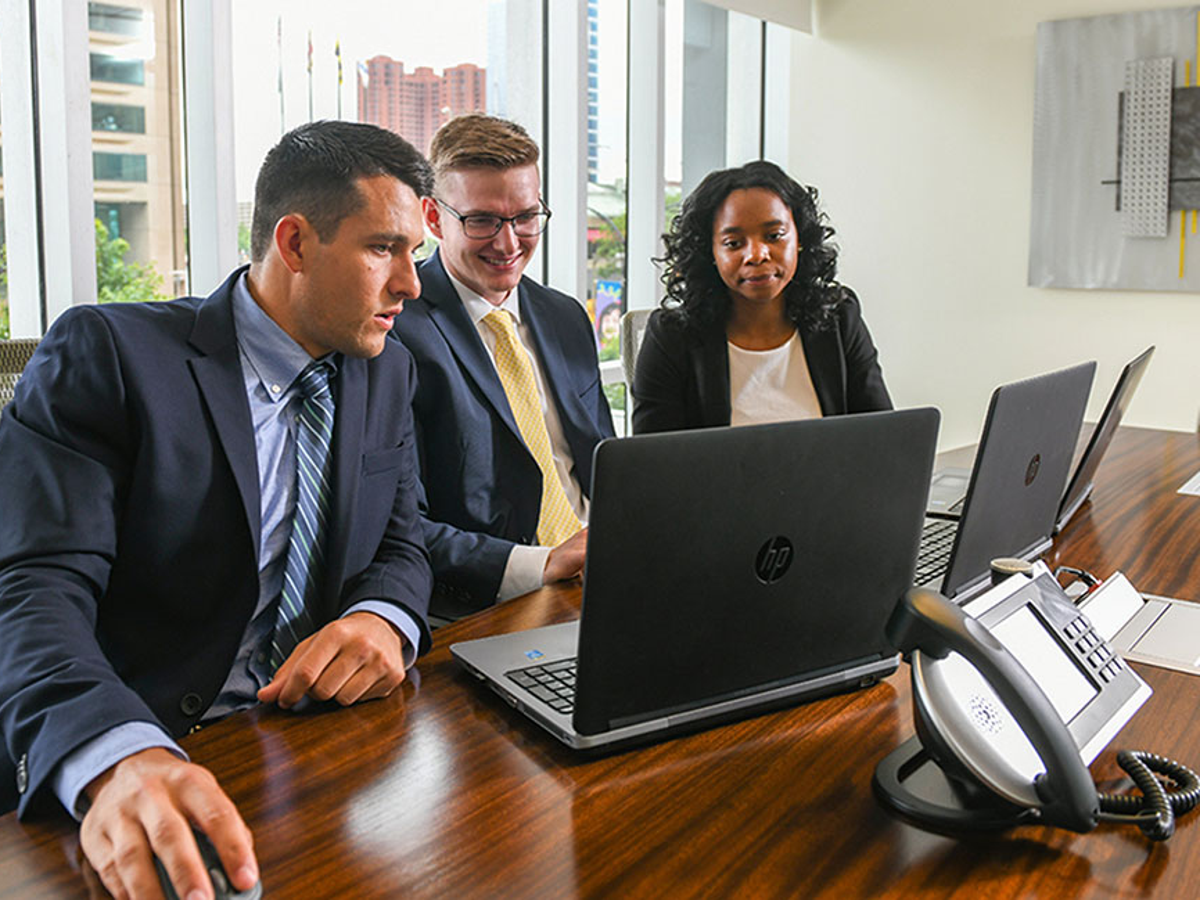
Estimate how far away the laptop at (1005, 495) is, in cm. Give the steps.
Edges: (1026, 379), (966, 600)
True span ≈ 28.6 cm
Span in the image = √((1026 − 966)² + (600 − 379)²) = 229 px
Focal length ≈ 1130 px
Distance from the camera = focal length × true span / span in the image = 1130 × 28.6 / 229 = 141.1 cm
